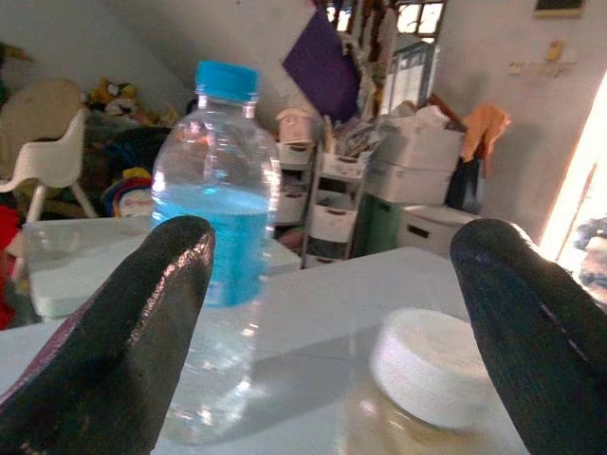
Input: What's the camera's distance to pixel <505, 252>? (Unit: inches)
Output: about 3 in
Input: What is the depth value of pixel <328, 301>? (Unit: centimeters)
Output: about 41 cm
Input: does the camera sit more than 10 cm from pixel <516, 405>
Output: nope
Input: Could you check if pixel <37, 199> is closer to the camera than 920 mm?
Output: nope
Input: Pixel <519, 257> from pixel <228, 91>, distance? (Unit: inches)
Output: about 6 in
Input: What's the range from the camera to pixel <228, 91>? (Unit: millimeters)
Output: about 179 mm
